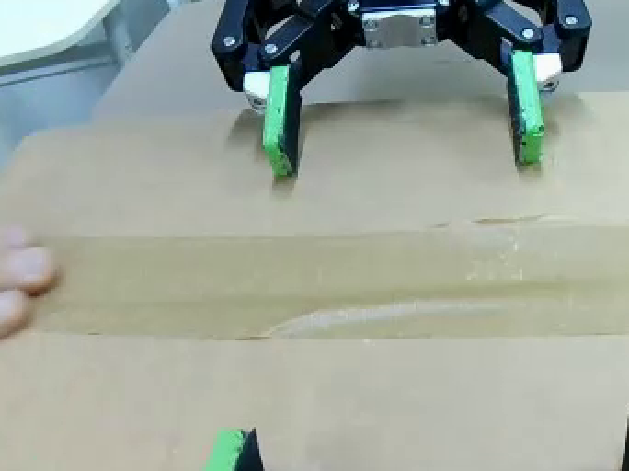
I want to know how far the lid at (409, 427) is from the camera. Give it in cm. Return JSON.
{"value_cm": 15.6}
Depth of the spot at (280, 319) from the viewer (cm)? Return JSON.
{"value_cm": 19.1}
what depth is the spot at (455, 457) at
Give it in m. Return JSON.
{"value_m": 0.146}
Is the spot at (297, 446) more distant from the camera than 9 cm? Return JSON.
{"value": true}
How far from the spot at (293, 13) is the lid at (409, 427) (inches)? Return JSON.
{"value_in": 6.9}
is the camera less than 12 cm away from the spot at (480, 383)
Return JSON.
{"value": false}
